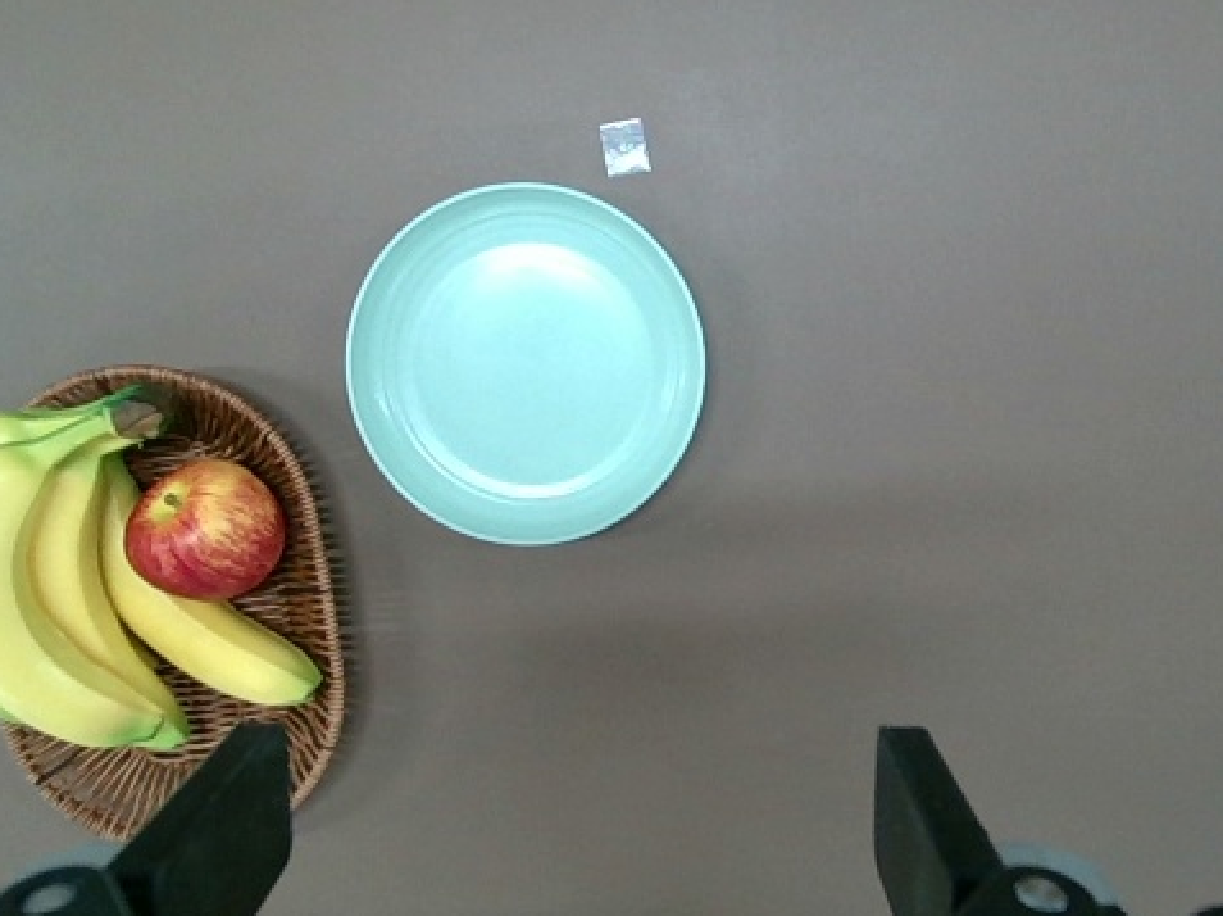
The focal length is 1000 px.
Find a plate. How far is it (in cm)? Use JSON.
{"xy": [524, 345], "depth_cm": 55.9}
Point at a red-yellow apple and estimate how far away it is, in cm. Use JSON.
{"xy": [206, 537], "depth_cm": 51.3}
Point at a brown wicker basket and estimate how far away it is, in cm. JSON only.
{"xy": [108, 788], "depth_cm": 58.5}
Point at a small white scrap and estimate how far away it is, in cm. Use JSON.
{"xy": [621, 139], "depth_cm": 55.5}
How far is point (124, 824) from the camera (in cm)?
58.2
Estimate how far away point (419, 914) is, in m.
0.592
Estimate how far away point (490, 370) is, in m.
0.561
